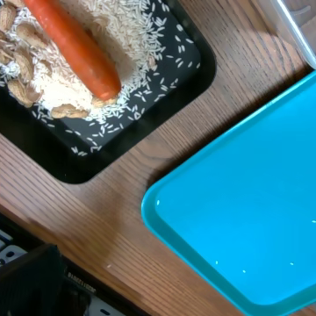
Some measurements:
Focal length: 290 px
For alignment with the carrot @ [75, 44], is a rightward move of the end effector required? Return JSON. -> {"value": false}
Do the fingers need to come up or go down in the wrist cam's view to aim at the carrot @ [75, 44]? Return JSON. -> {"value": "up"}
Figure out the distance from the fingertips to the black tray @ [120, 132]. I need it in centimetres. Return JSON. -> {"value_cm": 22.0}
